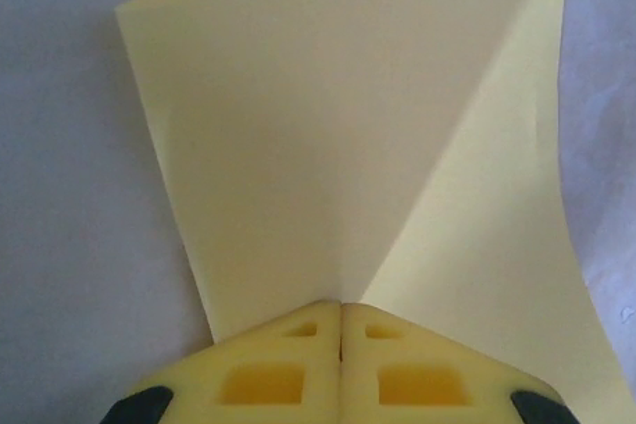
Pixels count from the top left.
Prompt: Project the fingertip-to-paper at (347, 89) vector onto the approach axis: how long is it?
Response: 1.0 centimetres

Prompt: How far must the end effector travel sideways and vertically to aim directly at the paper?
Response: Right by 0.1 centimetres, up by 4.0 centimetres

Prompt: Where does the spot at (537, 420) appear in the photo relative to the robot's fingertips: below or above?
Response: Below

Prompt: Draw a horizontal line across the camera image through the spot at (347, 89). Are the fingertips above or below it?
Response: Below

